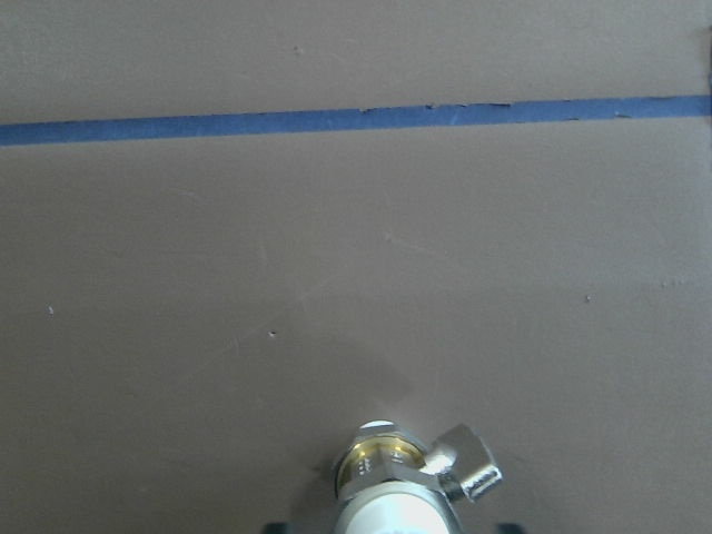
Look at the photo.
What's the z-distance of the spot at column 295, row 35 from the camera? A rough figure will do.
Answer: Looks like 0.24 m.
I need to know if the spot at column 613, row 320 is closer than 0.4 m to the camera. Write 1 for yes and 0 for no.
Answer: 1
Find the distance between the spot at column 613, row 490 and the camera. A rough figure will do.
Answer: About 0.24 m from the camera.
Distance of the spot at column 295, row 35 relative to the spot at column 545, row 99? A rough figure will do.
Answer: Roughly 0.12 m in a straight line.
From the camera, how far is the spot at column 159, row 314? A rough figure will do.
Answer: Looks like 0.24 m.
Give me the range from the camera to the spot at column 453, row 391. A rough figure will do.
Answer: I'd say 0.24 m.
